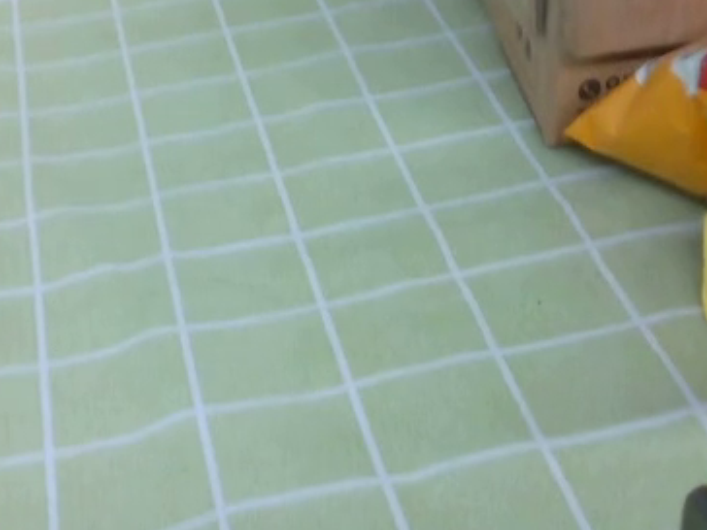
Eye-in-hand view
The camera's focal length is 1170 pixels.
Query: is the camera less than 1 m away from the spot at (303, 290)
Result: Yes.
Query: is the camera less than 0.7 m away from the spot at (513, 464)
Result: Yes.
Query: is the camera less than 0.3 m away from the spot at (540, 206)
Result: No.
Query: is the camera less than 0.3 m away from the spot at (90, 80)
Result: No.
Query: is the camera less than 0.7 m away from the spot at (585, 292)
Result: Yes.
